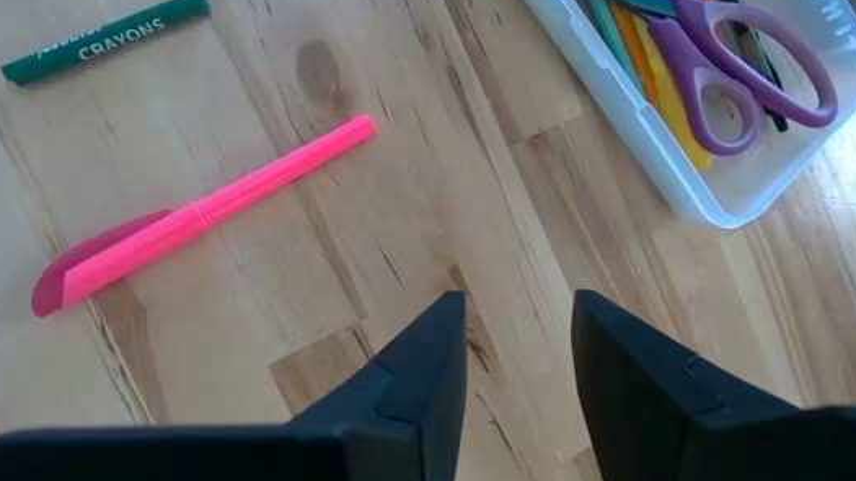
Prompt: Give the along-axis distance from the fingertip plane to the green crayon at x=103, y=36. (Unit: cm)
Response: 11.2

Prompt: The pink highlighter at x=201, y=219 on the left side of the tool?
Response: Yes.

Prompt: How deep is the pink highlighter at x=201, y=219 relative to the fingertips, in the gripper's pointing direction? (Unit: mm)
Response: 90

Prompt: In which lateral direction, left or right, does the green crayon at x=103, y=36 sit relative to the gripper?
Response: left

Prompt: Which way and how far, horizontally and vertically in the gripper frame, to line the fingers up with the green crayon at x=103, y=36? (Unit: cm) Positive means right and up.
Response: (-14.8, 5.1)

